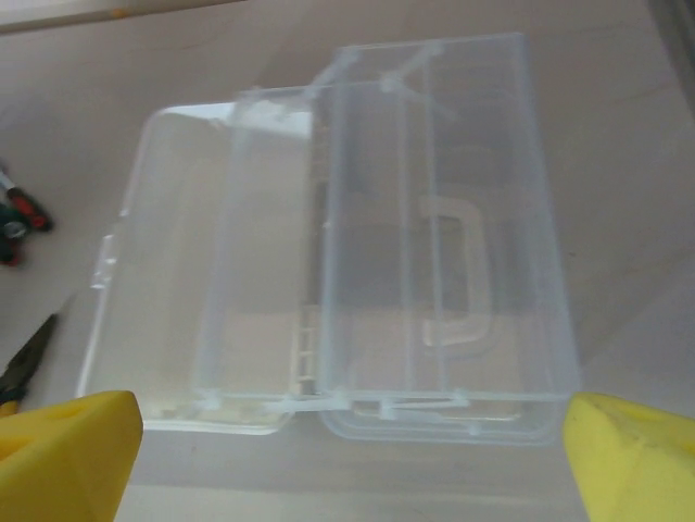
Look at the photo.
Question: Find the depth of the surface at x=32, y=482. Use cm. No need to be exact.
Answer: 6

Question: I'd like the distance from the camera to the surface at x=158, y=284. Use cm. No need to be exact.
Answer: 39

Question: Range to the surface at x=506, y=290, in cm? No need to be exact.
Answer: 34

